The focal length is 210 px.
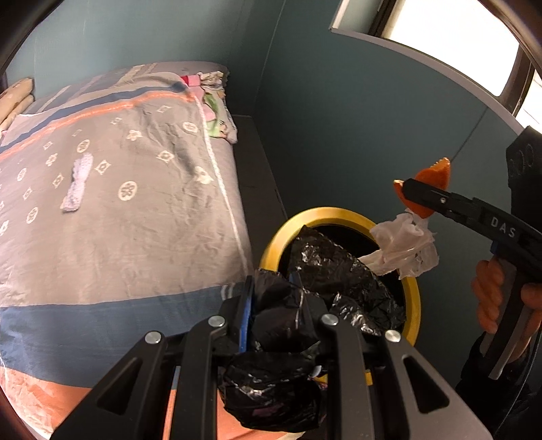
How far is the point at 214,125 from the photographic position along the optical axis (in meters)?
0.504

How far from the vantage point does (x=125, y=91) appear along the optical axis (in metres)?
0.495

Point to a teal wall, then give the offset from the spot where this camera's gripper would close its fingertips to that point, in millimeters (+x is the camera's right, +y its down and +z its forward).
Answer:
(373,119), offset (277, -334, 325)

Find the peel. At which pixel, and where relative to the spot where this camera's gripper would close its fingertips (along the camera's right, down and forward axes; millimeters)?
(434, 176), offset (136, -79, -1)

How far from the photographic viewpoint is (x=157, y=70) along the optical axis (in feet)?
2.706

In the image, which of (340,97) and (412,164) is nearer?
(412,164)

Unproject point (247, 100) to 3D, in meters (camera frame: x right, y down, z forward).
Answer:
(-0.191, -1.048, 1.448)

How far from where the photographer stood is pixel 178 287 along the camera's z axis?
25.7 centimetres

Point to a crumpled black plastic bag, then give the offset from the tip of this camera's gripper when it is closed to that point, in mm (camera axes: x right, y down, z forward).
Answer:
(304, 304), offset (15, -1, -43)

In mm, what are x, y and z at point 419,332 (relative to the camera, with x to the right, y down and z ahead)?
(335, 232, 337)

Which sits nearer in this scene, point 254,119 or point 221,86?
point 221,86

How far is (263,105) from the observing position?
128.9cm

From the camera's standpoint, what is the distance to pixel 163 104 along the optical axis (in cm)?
46.8

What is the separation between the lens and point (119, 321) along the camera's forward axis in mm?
206

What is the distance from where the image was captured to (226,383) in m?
0.064

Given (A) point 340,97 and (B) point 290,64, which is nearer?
(A) point 340,97

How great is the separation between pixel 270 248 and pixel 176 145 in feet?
1.110

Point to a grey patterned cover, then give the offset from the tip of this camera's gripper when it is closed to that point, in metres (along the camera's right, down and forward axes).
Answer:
[119, 202], offset (-0.284, -0.086, 0.181)

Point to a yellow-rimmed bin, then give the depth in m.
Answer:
[338, 215], 0.327 m

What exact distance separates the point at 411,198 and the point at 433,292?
333 mm

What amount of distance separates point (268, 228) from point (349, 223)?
64.2 cm

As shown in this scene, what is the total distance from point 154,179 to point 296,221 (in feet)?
0.937
